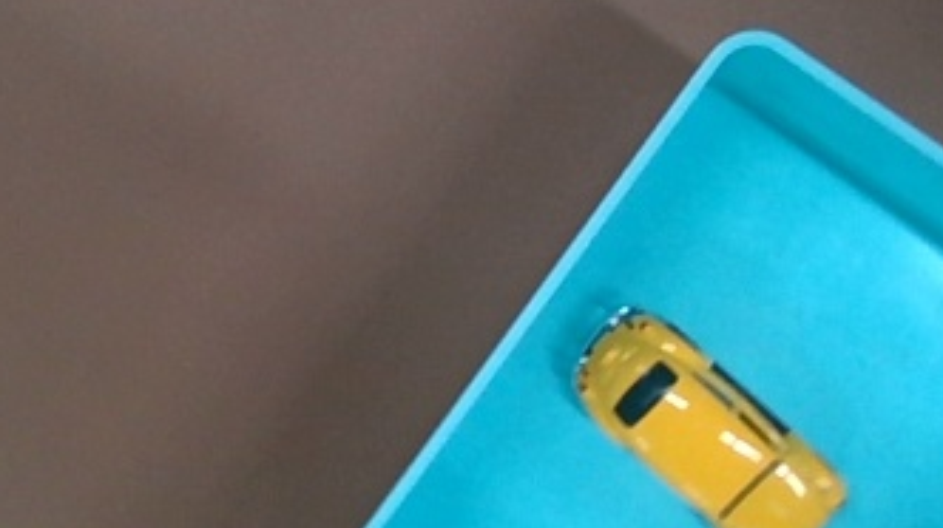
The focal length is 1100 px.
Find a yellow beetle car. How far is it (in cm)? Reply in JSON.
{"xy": [663, 398], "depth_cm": 39.2}
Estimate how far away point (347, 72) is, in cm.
43.1
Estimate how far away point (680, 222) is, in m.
0.420
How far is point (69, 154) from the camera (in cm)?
44.9
